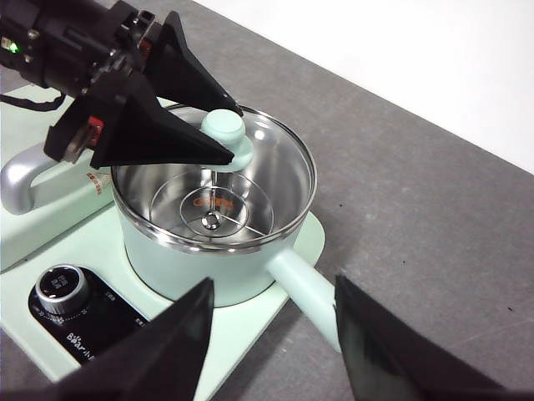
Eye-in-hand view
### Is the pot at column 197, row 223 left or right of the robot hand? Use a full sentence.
To line up with the pot at column 197, row 223, the gripper must shift left.

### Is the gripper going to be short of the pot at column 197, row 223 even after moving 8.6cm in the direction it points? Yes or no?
Yes.

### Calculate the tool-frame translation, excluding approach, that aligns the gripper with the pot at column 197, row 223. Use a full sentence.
Aligning the claw with the pot at column 197, row 223 in gripper coordinates takes 6.9cm left and 7.1cm down.

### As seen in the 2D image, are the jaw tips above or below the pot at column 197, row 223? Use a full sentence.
In the 2D image, the jaw tips are below the pot at column 197, row 223.

